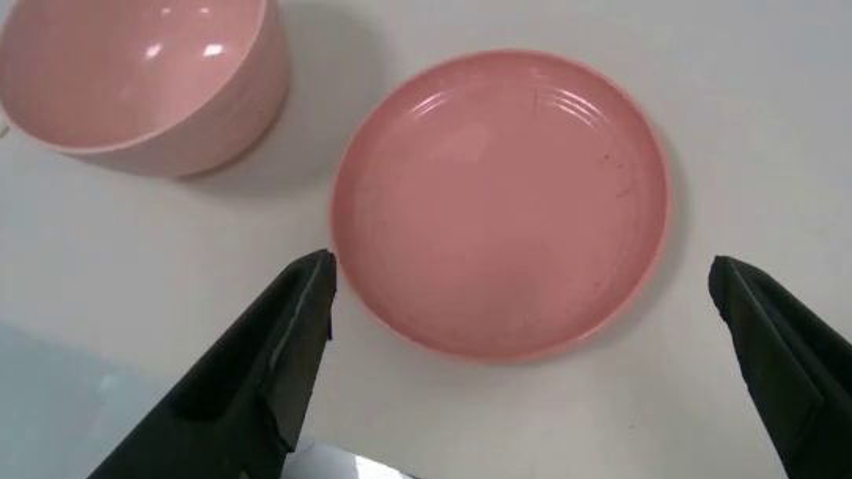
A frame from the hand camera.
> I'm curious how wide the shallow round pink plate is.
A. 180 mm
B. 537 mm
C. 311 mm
A. 180 mm
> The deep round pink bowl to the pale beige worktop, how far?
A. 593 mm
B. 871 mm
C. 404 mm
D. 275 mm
C. 404 mm
